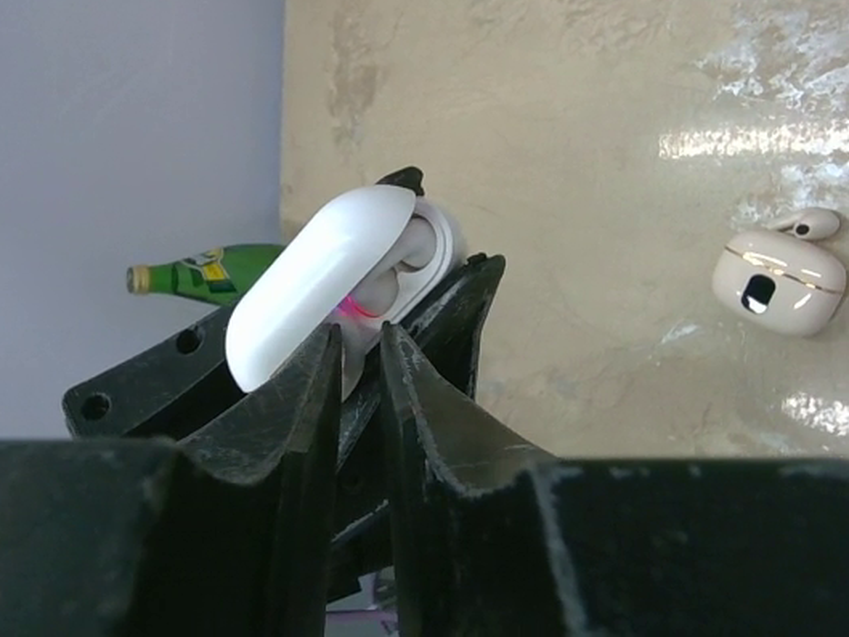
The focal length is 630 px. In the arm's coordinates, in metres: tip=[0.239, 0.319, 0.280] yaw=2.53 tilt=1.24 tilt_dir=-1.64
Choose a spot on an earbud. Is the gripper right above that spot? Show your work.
Earbud: at (812, 223)
Spot straight below the gripper: (455, 333)
Offset right in the image ≈ 0.003 m
Offset up in the image ≈ 0.045 m
Image right, in the arm's axes = (cos(yaw), sin(yaw)) = (cos(2.53), sin(2.53)) = (-0.819, 0.574)
Image up, in the arm's axes = (-sin(yaw), cos(yaw)) = (-0.574, -0.819)
Move = offset right × image right + offset up × image up = 0.003 × (-0.819, 0.574) + 0.045 × (-0.574, -0.819) = (-0.028, -0.035) m
Target = tip + move = (0.239, 0.319) + (-0.028, -0.035) = (0.211, 0.284) m
Length of the move = √((-0.028)² + (-0.035)²) = 0.045 m
Lined up (within 0.02 m)? 0.045 ≥ 0.02, so no
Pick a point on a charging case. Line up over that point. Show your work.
Charging case: at (777, 279)
Spot straight below the gripper: (455, 333)
Offset right in the image ≈ -0.010 m, after correcting for the viewing angle (in raw pixels, the point is right of the landing spot)
Offset up in the image ≈ 0.019 m
Image right, in the arm's axes = (cos(yaw), sin(yaw)) = (cos(2.53), sin(2.53)) = (-0.819, 0.574)
Image up, in the arm's axes = (-sin(yaw), cos(yaw)) = (-0.574, -0.819)
Move = offset right × image right + offset up × image up = -0.010 × (-0.819, 0.574) + 0.019 × (-0.574, -0.819) = (-0.003, -0.021) m
Target = tip + move = (0.239, 0.319) + (-0.003, -0.021) = (0.236, 0.298) m
Length of the move = √((-0.003)² + (-0.021)²) = 0.021 m
Lined up before moving (within 0.02 m)? 0.021 ≥ 0.02, so no
